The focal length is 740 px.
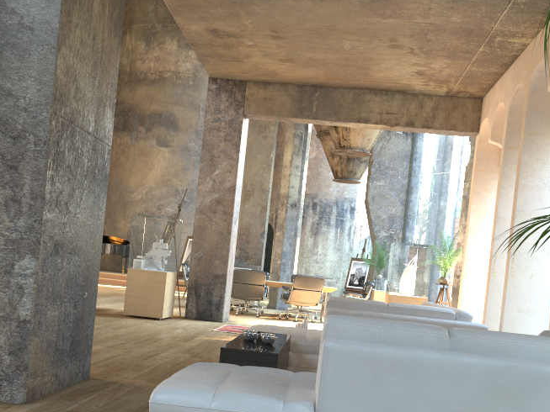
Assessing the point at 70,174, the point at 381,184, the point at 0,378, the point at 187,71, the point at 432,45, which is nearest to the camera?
the point at 0,378

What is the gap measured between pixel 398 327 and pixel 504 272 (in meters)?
6.92

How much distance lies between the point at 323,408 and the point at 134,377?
8.97ft

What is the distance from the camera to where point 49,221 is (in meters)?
4.19

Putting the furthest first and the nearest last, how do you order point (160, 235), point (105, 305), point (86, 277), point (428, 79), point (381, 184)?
point (160, 235) > point (381, 184) > point (105, 305) > point (428, 79) > point (86, 277)

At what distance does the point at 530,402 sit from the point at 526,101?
652 cm

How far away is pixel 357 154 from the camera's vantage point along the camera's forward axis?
1657 cm

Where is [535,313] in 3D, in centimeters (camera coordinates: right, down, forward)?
(300, 124, 853)

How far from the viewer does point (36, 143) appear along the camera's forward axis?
4125 mm

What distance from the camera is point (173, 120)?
25840mm

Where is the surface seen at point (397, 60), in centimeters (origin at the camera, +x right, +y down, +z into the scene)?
(163, -192, 1015)

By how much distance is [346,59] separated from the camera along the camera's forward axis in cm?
1033

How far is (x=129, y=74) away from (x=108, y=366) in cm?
2188

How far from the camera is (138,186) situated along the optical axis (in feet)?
84.4

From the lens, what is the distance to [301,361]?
20.3ft

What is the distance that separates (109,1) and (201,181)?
694 cm

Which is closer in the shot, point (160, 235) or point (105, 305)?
point (105, 305)

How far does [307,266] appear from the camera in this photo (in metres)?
25.0

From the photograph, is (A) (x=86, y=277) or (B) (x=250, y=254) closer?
(A) (x=86, y=277)

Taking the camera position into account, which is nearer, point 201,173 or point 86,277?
point 86,277

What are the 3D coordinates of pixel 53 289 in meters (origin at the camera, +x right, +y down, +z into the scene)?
(-1.31, 0.49, 4.31)

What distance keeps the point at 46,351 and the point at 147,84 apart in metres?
22.6

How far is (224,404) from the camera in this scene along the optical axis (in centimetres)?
295
